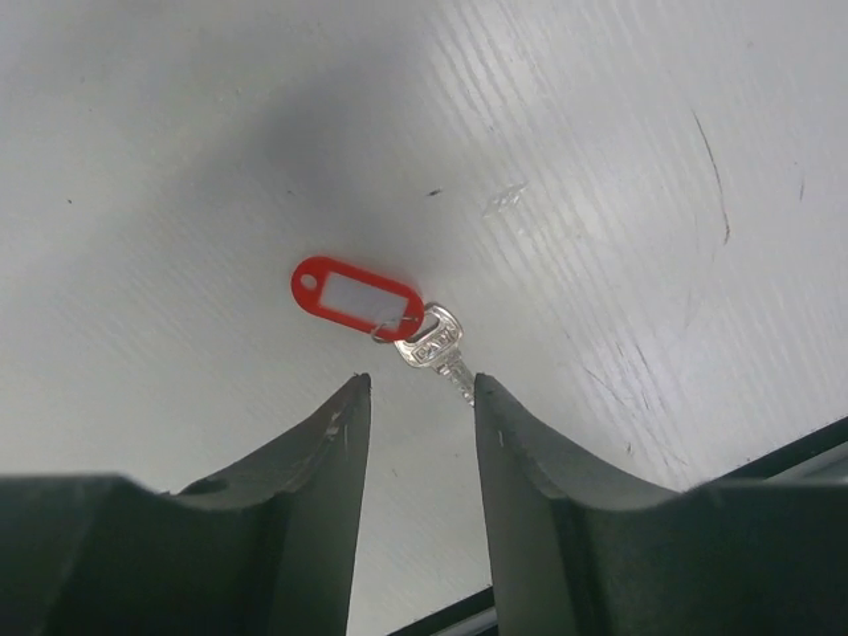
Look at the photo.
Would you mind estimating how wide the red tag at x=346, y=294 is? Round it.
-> 2 cm
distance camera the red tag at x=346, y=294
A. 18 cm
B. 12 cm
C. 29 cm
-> A. 18 cm
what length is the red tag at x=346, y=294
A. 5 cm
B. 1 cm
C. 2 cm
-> A. 5 cm
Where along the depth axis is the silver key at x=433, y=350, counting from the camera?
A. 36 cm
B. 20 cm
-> B. 20 cm
